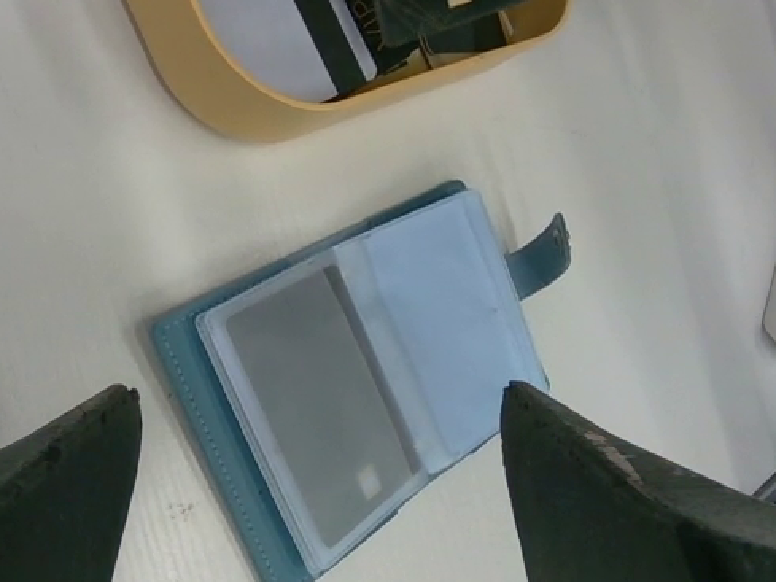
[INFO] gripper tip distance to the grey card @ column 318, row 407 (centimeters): 8.8
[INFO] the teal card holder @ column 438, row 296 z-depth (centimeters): 27.2
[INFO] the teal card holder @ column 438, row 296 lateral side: right
